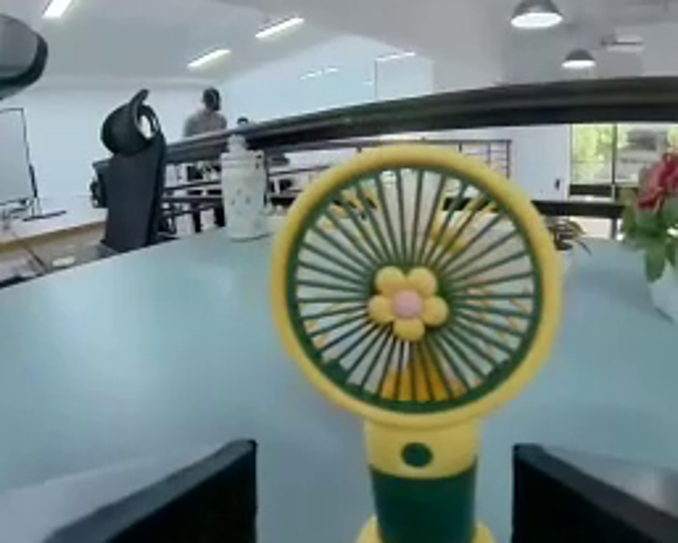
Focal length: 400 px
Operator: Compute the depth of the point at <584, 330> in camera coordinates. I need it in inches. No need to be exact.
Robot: It's 12 in away.
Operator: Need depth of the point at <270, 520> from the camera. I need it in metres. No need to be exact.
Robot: Around 0.17 m.
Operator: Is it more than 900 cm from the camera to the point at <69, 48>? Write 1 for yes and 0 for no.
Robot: 0
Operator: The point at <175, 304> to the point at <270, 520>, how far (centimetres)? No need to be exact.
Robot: I get 35 cm.
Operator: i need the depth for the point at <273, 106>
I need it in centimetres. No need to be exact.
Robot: The point at <273, 106> sits about 586 cm away.
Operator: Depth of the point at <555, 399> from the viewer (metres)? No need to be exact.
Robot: The point at <555, 399> sits about 0.23 m away.
